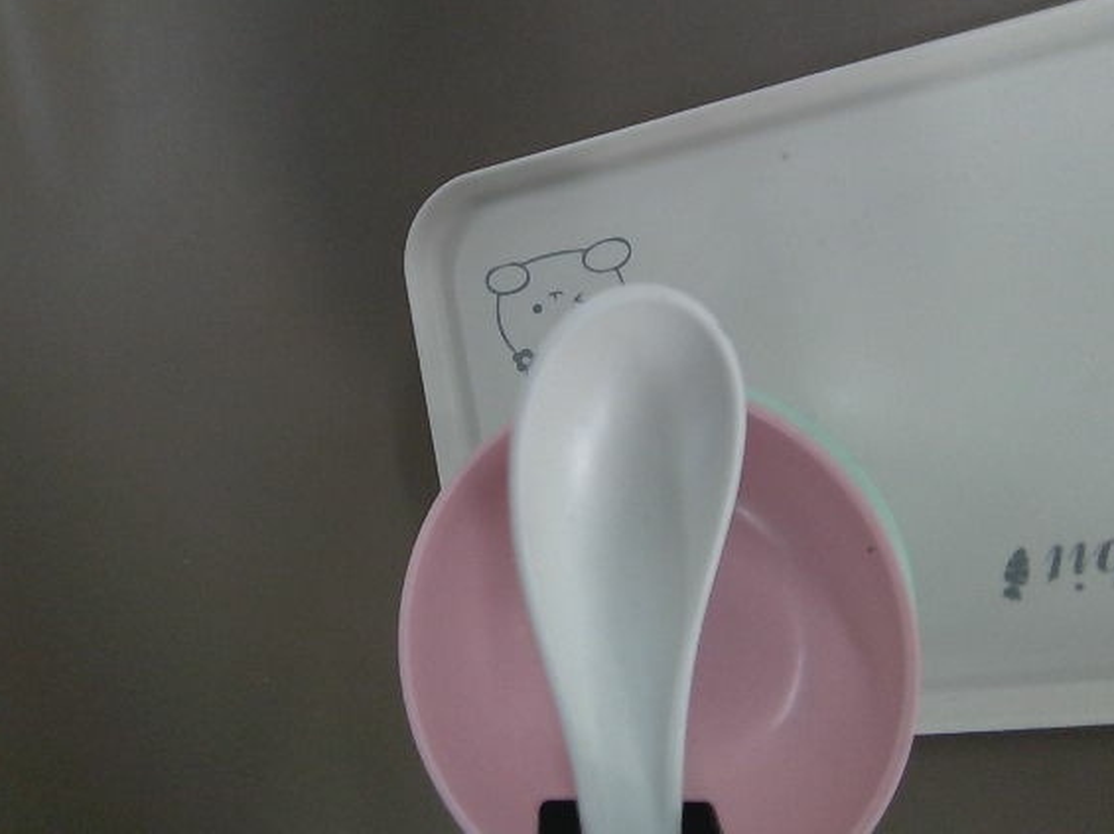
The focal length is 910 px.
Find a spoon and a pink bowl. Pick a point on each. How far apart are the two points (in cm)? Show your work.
Spoon: at (627, 440), depth ≈ 18.1 cm
Pink bowl: at (807, 665), depth ≈ 26.2 cm
Difference across the image ≈ 9.3 cm
Depth difference = 26.2 - 18.1 = 8.1 cm
Straight-line distance = √(difference across the image² + depth difference²) = √(9.3² + 8.1²) = 12.3 cm
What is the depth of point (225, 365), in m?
0.405
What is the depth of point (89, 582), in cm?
43.1
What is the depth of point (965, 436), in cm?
30.1
